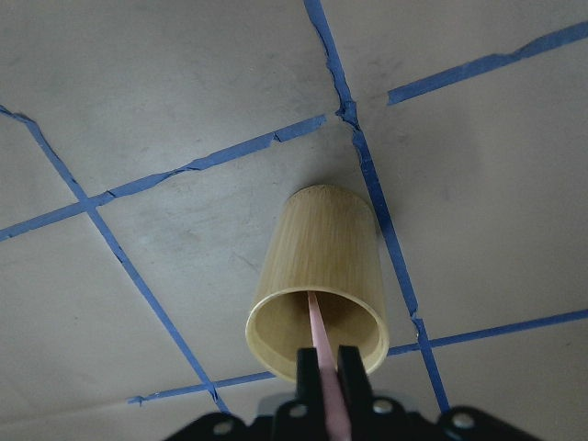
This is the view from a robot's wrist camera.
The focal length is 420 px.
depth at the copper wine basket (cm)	not in frame
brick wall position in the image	brick wall not visible
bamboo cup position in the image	column 321, row 258
